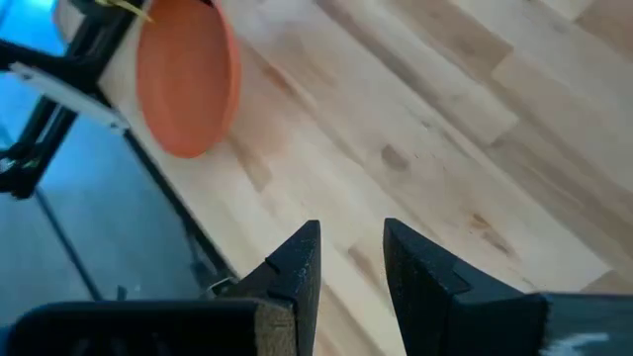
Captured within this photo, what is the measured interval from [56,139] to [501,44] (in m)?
0.696

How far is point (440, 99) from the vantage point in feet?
1.071

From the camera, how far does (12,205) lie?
2139mm

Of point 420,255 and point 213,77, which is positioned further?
point 213,77

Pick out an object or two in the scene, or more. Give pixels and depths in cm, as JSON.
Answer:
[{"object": "rust plate", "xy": [188, 73], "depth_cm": 44.4}]

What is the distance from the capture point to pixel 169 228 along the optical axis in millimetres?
1559

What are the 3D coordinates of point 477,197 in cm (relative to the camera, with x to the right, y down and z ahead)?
(15.3, 1.8, 31.4)

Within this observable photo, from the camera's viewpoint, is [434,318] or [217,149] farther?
[217,149]

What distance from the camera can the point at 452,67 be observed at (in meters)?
0.322

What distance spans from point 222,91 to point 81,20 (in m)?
0.325

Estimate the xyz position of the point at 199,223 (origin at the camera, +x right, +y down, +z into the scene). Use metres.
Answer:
(-0.171, 0.063, 0.447)

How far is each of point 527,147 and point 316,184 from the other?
0.712ft

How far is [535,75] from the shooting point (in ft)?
0.967

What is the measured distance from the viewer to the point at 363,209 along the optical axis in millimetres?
357

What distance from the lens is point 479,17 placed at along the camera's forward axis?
0.312m

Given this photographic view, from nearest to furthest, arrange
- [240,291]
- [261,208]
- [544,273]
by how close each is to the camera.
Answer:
[240,291], [544,273], [261,208]

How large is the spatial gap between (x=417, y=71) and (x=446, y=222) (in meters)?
0.159

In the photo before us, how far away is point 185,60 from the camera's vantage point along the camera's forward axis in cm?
44.5
